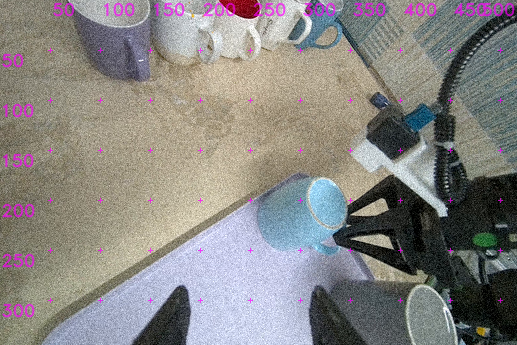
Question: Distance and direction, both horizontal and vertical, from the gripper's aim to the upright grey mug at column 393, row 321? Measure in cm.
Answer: 15.0 right, then 14.6 down

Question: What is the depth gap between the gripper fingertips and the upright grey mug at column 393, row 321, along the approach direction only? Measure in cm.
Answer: 7.9

